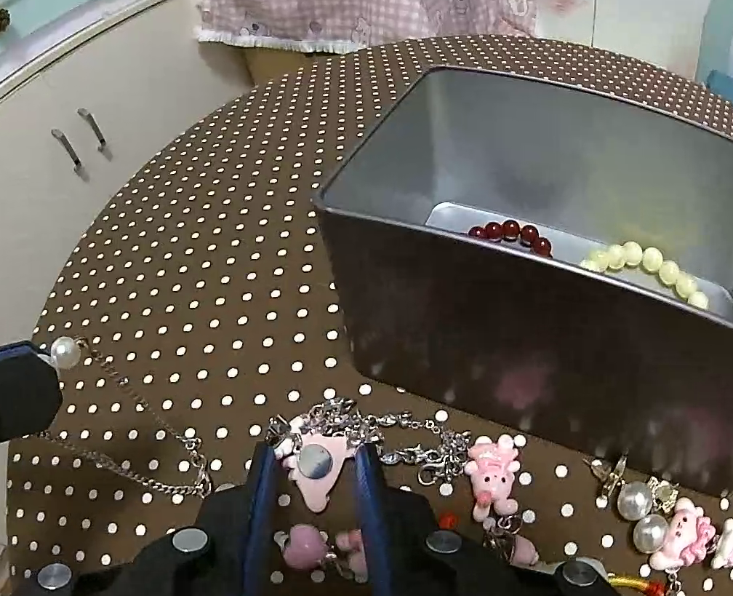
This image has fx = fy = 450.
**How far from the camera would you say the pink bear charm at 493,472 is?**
around 117 mm

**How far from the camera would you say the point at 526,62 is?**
around 320 mm

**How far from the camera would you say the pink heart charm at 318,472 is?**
around 125 mm

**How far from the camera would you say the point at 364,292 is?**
around 117 mm

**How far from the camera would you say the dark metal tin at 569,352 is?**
around 96 mm

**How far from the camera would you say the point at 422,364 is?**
around 129 mm

